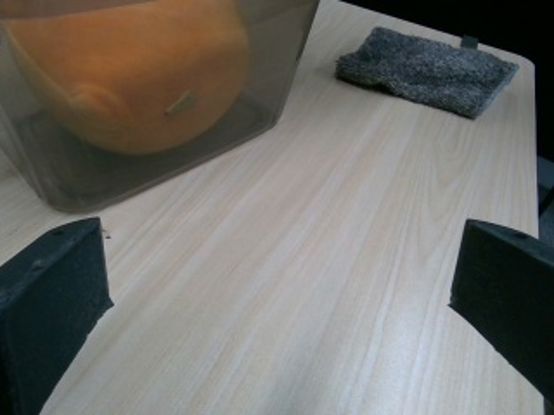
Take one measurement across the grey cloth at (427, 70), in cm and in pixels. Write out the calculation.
Actual size ≈ 15.0 cm
Endpoints: (357, 50), (499, 91)
Apparent size = √((499 - 357)² + (91 - 50)²) = 148 px
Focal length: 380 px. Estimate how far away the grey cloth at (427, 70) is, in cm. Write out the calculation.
Depth = focal length · actual size / apparent size = 380 · 15.0 / 148 = 38.5 cm
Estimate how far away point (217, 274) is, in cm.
21.0
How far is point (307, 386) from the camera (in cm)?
17.3
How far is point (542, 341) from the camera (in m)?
0.07
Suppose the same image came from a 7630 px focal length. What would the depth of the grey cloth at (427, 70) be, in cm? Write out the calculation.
Depth = focal length · actual size / apparent size = 7630 · 15.0 / 148 = 773.3 cm
